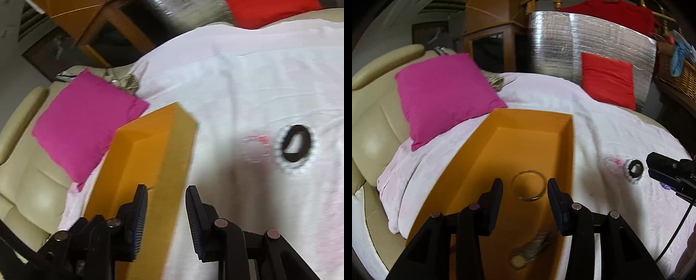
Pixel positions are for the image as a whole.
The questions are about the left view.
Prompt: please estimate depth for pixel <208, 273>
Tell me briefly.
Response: Looks like 161 mm.

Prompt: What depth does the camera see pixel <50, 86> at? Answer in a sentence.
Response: It's roughly 835 mm from the lens.

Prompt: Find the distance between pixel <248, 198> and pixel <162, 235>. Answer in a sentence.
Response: I get 123 mm.

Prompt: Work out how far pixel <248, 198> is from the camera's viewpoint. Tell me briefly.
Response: Close to 192 mm.

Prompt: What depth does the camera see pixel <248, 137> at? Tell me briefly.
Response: About 244 mm.

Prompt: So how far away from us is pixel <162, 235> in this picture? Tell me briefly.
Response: 212 mm.

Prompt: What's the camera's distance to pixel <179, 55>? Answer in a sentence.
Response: Its depth is about 554 mm.

